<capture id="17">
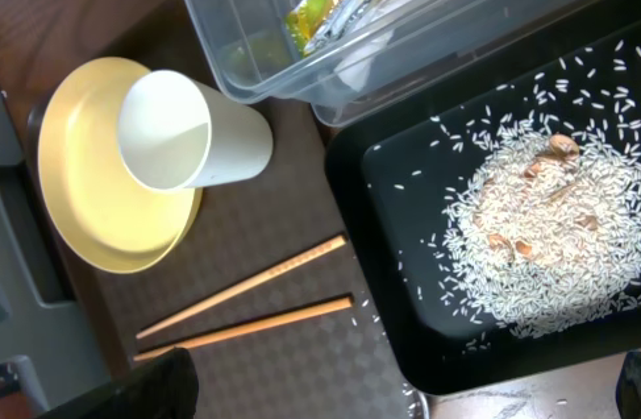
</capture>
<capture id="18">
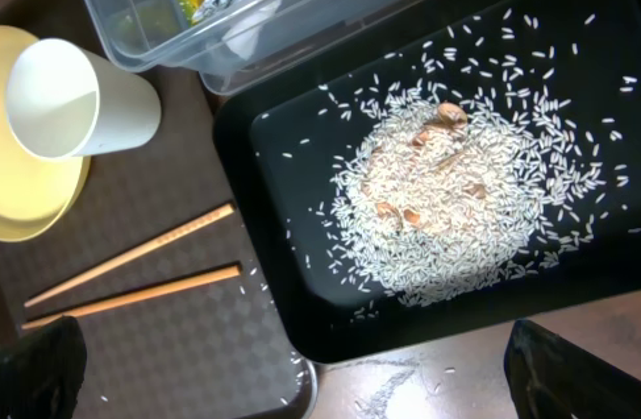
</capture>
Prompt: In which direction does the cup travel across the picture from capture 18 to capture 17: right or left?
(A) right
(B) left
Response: (A) right

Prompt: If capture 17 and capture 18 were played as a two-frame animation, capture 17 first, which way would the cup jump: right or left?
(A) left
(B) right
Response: (A) left

